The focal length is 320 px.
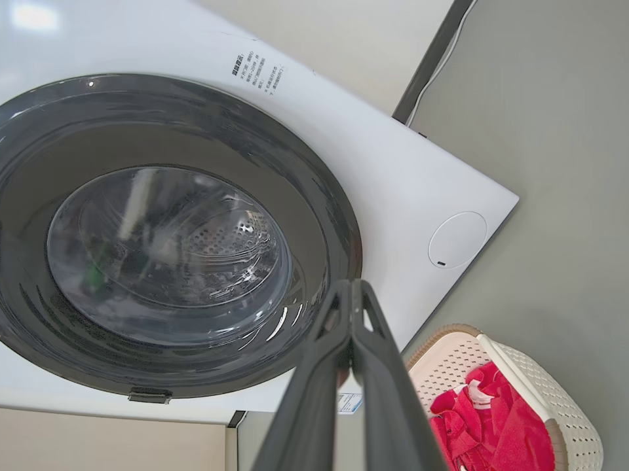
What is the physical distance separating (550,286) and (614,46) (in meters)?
0.316

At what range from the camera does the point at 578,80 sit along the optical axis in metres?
0.421

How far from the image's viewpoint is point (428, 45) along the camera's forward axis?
693mm

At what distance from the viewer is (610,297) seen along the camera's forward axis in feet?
1.060

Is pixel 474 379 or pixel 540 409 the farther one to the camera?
pixel 474 379

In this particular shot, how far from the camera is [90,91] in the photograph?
325mm

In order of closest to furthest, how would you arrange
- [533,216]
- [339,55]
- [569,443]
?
[569,443] < [533,216] < [339,55]

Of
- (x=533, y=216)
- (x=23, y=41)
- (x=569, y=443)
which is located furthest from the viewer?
(x=533, y=216)

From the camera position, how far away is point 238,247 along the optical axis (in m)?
0.477

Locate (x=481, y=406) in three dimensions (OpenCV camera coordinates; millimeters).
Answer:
(227, 234, 405)

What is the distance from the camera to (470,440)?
1.287 ft

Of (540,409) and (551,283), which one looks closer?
(540,409)

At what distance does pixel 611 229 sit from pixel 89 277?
646mm

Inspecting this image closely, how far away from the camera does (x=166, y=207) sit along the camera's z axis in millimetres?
425

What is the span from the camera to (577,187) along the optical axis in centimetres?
39.1

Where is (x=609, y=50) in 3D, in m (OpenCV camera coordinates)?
(0.378, -0.240, 0.389)

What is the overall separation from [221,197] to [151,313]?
0.225 m

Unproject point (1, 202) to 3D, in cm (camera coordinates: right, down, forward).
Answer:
(-31.0, -3.2, 34.8)

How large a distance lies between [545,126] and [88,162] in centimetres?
58.0

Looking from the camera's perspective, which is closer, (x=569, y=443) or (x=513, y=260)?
(x=569, y=443)

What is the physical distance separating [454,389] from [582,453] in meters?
0.224

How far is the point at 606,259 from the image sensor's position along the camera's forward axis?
0.337m

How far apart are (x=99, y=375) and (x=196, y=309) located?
166 mm
